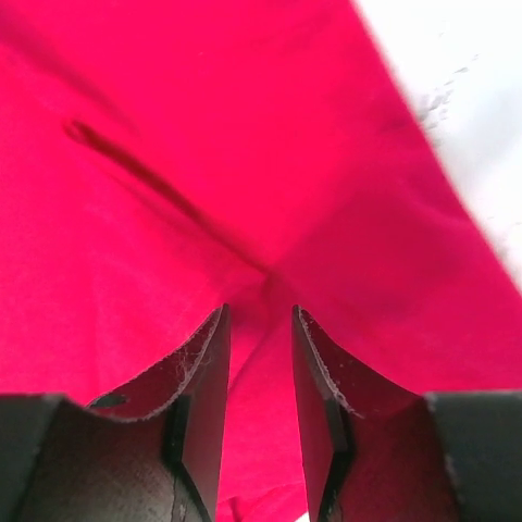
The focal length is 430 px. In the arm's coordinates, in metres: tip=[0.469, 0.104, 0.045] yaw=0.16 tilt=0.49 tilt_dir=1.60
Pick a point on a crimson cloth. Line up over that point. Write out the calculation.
Crimson cloth: at (140, 163)
Going straight down, the gripper lands at: (255, 287)
Offset right in the image ~ -0.042 m
Offset up in the image ~ 0.050 m
Image right, in the arm's axes = (cos(yaw), sin(yaw)) = (cos(0.16), sin(0.16)) = (0.987, 0.159)
Image up, in the arm's axes = (-sin(yaw), cos(yaw)) = (-0.159, 0.987)
Move = offset right * image right + offset up * image up = -0.042 * (0.987, 0.159) + 0.050 * (-0.159, 0.987) = (-0.049, 0.043) m
New position = tip + move = (0.469, 0.104) + (-0.049, 0.043) = (0.420, 0.147) m
Length of the move = sqrt((-0.049)**2 + 0.043**2) = 0.065 m
Already lined up (within 0.02 m)? 0.065 >= 0.02, so no
